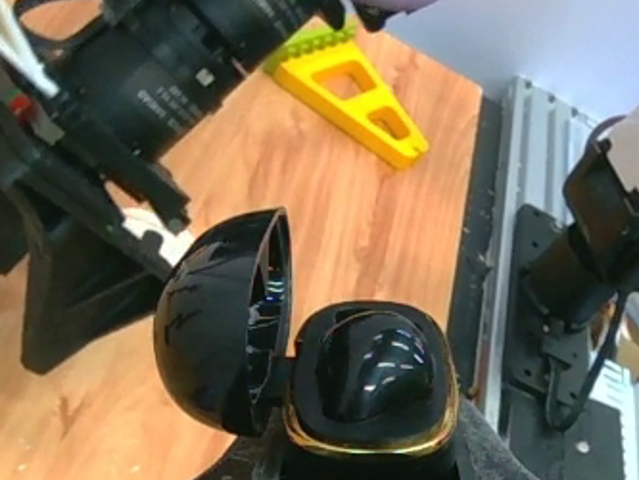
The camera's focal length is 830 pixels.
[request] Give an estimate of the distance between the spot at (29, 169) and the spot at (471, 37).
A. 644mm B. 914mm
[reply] A.
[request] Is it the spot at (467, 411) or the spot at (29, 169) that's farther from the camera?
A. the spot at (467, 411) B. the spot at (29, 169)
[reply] B.
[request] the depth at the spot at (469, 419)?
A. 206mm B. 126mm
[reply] B.
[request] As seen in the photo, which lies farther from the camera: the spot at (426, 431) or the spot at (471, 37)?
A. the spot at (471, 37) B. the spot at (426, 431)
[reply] A.
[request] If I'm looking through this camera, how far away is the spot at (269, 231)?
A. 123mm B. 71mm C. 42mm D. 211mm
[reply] A.
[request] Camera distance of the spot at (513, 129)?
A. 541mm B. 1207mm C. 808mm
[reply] C.
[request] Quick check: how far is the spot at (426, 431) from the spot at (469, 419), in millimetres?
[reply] 30mm
